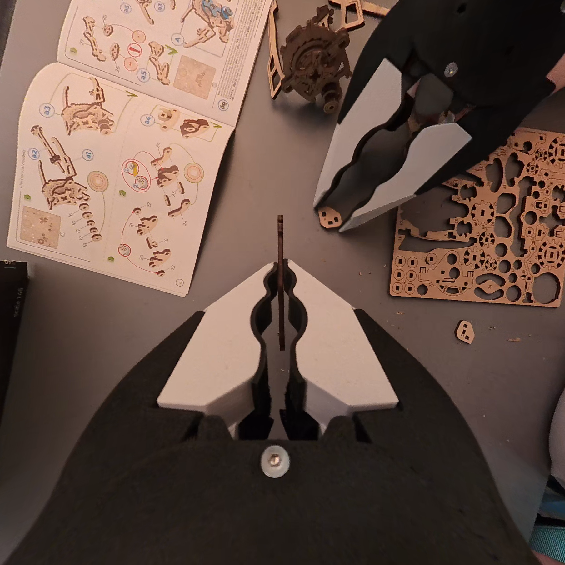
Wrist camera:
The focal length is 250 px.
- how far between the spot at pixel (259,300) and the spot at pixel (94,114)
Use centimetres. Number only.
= 20.4
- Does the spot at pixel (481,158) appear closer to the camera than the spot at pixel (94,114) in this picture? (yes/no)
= yes
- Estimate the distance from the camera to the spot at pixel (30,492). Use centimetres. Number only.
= 20.7
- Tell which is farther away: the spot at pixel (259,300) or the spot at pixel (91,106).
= spot at pixel (91,106)
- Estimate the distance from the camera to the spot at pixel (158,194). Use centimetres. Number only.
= 19.8
